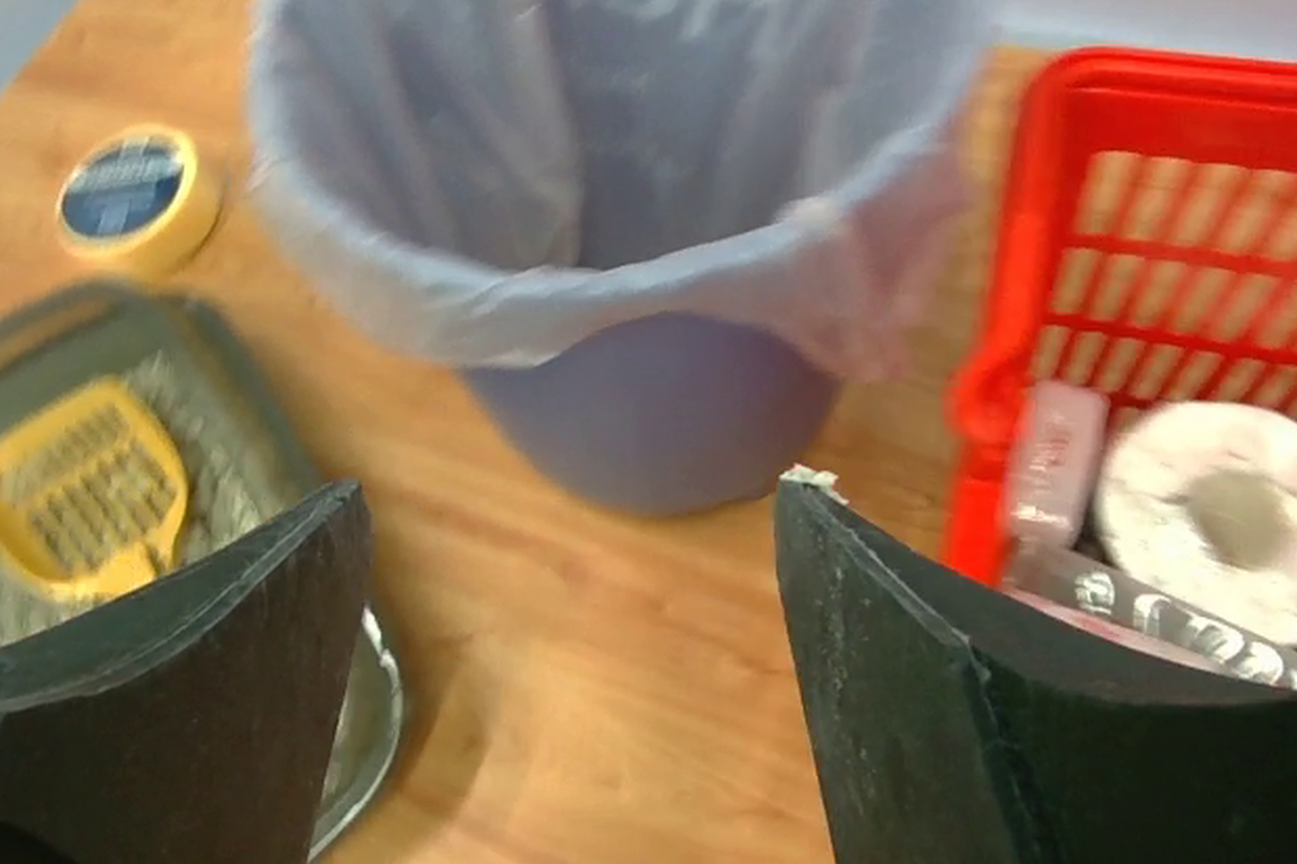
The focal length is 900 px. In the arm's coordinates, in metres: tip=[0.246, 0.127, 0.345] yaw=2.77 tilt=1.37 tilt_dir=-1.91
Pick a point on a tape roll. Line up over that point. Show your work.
Tape roll: pixel (1239, 519)
Spot straight below the gripper: (682, 748)
Gap right in the image ≈ 0.224 m
Gap up in the image ≈ 0.064 m
Image right, in the arm's axes = (cos(yaw), sin(yaw)) = (cos(2.77), sin(2.77)) = (-0.932, 0.363)
Image up, in the arm's axes = (-sin(yaw), cos(yaw)) = (-0.363, -0.932)
Move = gap right * image right + gap up * image up = 0.224 * (-0.932, 0.363) + 0.064 * (-0.363, -0.932) = (-0.232, 0.022) m
Goal = tip + move = (0.246, 0.127) + (-0.232, 0.022) = (0.014, 0.149) m
Distance to move = sqrt((-0.232)^2 + 0.022^2) = 0.233 m
Already lined up (within 0.02 m)? 0.233 >= 0.02, so no
